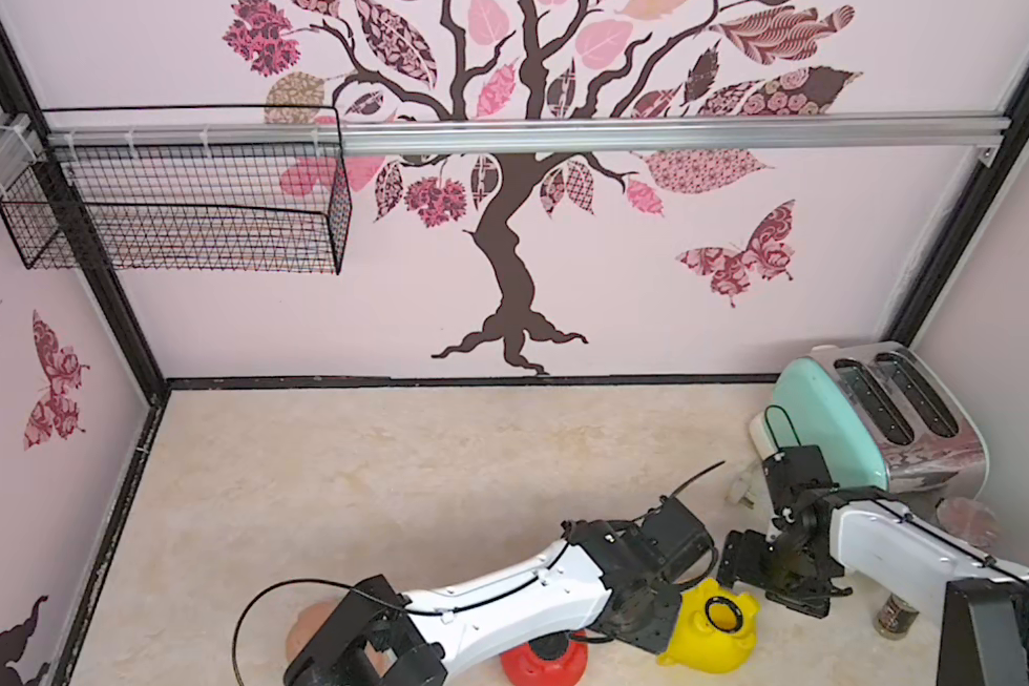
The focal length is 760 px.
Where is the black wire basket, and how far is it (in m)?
(108, 191), 0.967 m
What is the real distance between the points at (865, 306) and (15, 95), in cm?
120.7
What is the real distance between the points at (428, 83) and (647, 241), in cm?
38.1
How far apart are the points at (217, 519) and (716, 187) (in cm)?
83.0
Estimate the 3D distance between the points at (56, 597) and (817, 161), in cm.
114.4
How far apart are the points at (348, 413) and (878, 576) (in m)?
0.81
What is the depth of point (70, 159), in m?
0.93
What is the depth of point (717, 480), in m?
1.11
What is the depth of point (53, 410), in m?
1.00
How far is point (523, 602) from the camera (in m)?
0.58
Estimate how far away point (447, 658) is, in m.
0.52
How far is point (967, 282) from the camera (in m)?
1.09
